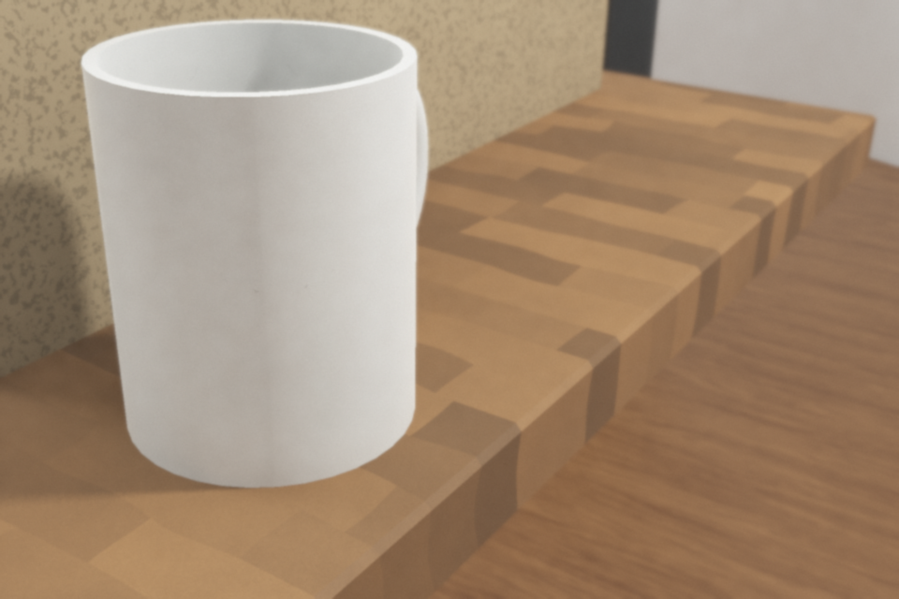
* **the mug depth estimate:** 239 millimetres
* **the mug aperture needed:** 74 millimetres
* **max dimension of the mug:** 122 millimetres
